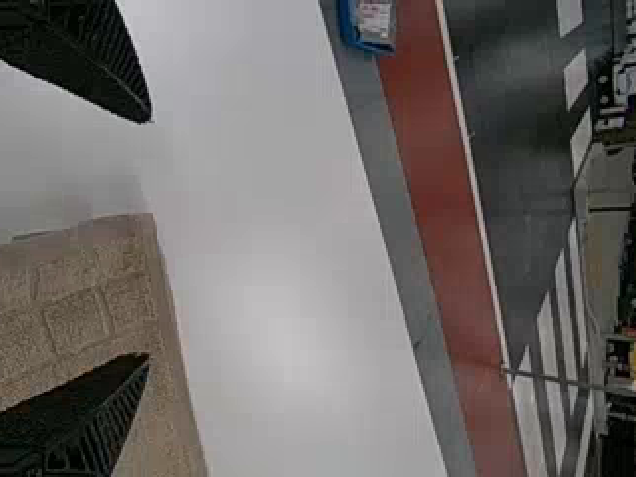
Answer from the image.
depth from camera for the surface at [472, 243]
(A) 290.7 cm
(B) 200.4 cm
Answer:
(A)
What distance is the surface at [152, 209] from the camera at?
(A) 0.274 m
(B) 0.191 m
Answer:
(A)
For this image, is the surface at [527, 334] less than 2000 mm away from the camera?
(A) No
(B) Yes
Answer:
(A)
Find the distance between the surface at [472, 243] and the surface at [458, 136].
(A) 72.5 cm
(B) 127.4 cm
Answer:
(A)
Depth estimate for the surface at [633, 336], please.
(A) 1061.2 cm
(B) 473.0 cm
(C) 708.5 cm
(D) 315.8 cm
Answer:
(C)
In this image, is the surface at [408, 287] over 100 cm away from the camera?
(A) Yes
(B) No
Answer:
(A)
